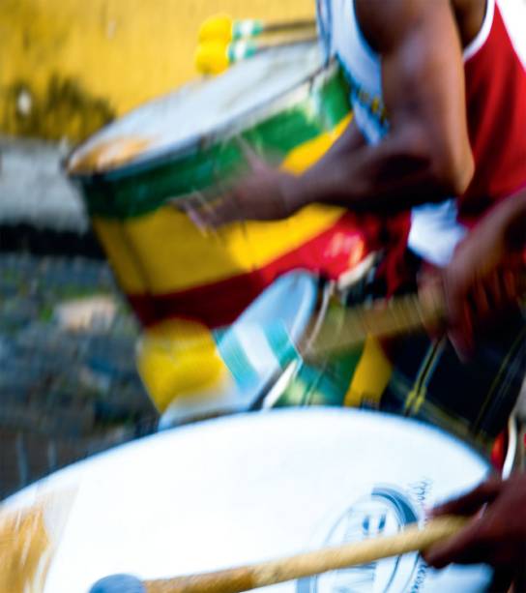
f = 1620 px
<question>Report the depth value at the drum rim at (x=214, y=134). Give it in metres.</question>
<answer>2.57 meters</answer>
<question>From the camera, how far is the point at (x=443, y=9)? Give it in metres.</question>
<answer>2.28 meters</answer>
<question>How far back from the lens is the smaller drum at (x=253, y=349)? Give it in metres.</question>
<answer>2.41 meters</answer>
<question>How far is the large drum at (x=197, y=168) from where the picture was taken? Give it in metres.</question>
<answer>2.58 meters</answer>
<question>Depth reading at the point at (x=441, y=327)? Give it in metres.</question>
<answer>2.42 meters</answer>
